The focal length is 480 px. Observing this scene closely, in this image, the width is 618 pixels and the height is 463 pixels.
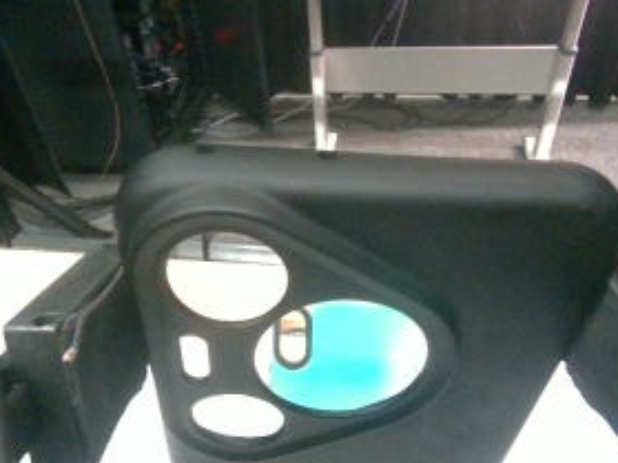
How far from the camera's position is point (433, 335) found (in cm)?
7.8

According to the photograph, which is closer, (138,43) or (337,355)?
(337,355)

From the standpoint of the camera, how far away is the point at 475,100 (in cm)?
207.0

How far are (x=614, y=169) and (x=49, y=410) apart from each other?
6.272 ft

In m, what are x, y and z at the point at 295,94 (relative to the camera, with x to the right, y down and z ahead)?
(-0.060, -0.615, 2.153)

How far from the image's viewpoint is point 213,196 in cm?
6.7

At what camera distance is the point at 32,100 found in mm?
1330

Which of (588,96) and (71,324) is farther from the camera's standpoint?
(588,96)

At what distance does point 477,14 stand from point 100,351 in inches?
71.80

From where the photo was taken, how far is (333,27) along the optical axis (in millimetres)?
1646

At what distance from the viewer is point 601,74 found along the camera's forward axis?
6.240ft

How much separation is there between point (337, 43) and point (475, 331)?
174.2cm

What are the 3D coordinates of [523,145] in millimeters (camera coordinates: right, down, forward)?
(795, -320, 1786)

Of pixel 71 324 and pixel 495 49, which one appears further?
pixel 495 49

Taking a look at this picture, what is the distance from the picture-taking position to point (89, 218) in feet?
5.231

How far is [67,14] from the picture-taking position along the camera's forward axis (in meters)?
1.196

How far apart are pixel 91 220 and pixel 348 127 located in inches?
40.85
